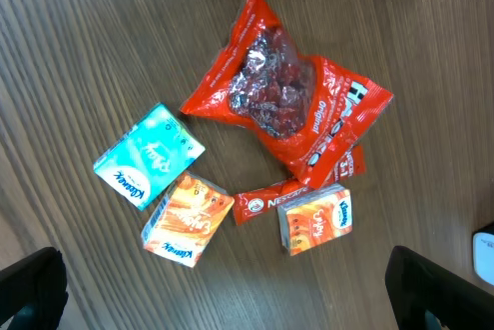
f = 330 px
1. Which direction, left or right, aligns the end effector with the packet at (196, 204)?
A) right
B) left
B
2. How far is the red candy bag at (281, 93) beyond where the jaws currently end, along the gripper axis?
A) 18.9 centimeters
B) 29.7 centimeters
A
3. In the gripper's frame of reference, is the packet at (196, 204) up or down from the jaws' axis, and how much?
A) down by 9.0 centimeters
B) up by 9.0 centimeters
A
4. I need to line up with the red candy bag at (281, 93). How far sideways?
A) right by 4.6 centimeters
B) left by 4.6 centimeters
A
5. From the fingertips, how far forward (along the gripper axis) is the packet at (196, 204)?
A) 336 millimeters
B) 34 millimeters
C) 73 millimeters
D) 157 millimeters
D
